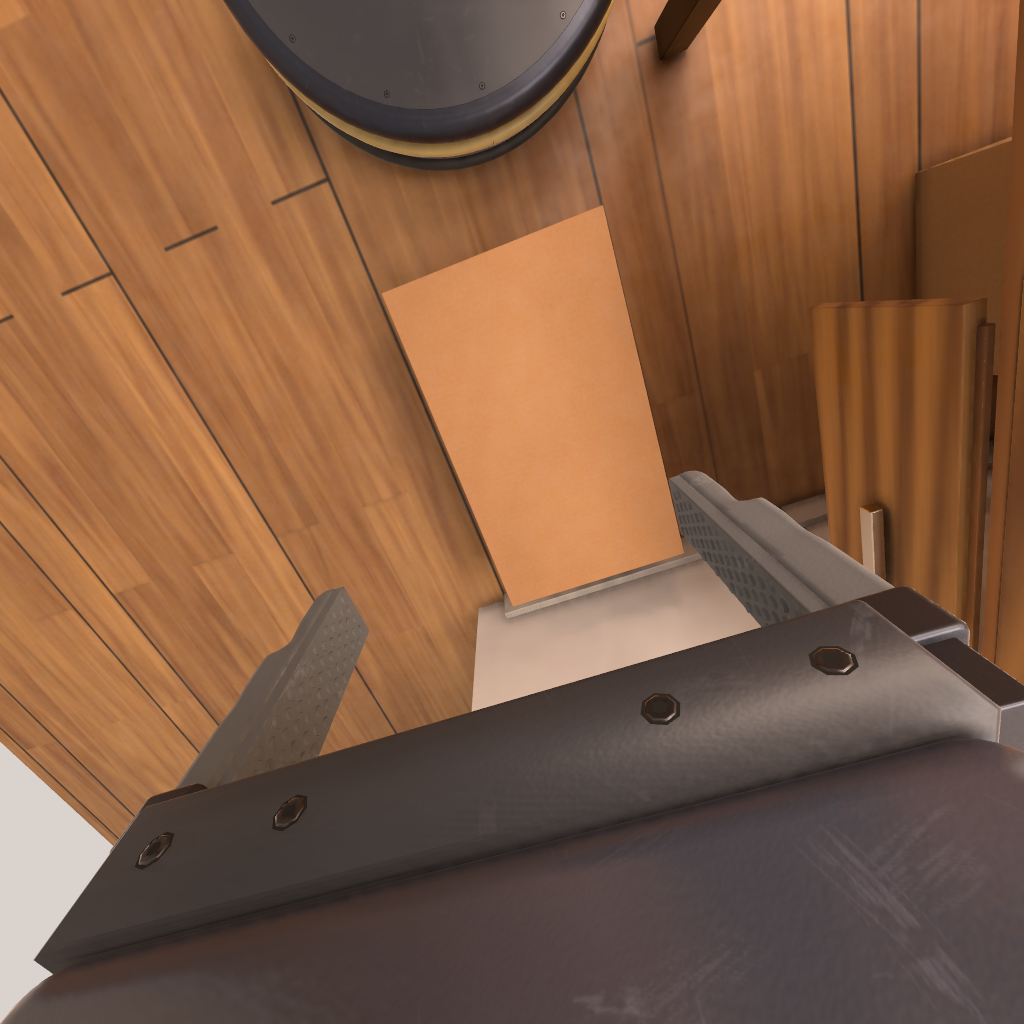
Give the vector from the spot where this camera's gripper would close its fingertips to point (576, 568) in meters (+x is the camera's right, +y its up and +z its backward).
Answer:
(0.129, -0.097, -0.774)

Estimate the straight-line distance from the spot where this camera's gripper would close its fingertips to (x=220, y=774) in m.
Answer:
0.09

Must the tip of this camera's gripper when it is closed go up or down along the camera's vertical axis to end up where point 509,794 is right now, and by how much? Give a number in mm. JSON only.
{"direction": "down", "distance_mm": 17}

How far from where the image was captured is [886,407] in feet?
1.65

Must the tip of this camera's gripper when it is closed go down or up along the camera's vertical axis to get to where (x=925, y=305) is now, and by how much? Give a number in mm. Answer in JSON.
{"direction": "up", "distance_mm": 201}

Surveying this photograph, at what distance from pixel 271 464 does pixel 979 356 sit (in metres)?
1.19

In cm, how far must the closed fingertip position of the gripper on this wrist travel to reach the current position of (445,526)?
103.0

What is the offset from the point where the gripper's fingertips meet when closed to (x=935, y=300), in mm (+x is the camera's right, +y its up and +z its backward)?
(382, 206, -266)

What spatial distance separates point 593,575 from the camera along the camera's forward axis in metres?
0.94

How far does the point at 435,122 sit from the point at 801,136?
0.71 meters

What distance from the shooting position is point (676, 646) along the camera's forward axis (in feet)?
2.97

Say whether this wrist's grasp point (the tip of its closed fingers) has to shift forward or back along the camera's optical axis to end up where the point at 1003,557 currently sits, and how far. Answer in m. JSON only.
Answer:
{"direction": "forward", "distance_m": 0.286}

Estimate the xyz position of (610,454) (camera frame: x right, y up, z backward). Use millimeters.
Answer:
(177, 103, -840)

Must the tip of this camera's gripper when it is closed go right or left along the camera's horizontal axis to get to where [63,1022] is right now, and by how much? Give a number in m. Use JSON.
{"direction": "left", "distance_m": 0.044}

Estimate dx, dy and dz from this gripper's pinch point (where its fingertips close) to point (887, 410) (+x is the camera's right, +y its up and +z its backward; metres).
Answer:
(0.405, 0.125, -0.348)

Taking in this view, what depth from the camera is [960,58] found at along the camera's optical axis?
0.84 metres

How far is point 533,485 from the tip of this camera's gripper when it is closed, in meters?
0.71

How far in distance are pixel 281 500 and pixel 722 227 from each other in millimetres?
1136

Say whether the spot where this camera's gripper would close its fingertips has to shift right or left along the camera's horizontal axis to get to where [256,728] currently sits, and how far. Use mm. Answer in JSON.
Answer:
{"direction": "left", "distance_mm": 56}

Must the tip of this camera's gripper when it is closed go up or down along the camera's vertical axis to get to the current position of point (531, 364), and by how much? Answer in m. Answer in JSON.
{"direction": "up", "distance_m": 0.261}
